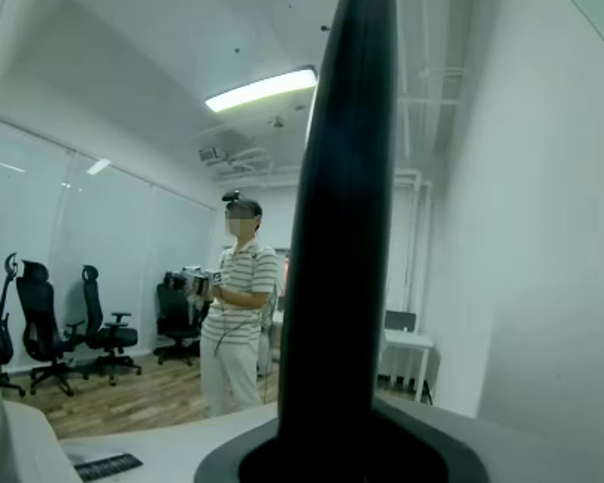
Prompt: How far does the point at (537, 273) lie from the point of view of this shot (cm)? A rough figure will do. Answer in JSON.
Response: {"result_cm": 53}

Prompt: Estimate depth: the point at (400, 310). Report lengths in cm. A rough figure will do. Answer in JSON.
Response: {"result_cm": 246}

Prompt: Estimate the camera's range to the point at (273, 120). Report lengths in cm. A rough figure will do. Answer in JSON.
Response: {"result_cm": 224}

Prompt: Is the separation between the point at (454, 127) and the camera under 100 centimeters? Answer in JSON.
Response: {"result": false}

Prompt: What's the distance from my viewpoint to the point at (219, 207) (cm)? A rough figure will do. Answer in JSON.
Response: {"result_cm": 406}

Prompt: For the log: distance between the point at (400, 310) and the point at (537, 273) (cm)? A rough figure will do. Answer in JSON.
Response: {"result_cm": 210}

